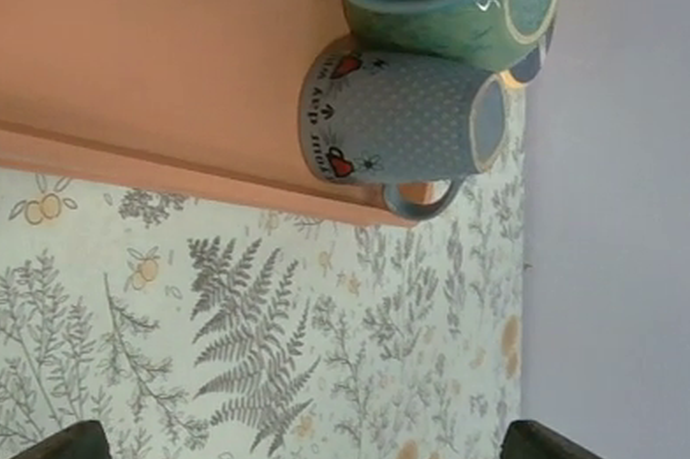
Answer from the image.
If objects in the photo were listed from top to bottom, which of the blue-grey mug at x=402, y=109 or the handle at x=418, y=211 would come earlier?
Answer:
the blue-grey mug
Which of the handle at x=418, y=211 or the blue-grey mug at x=402, y=109 would a wiper moving downward from the image's top border reach sooner?
Answer:
the blue-grey mug
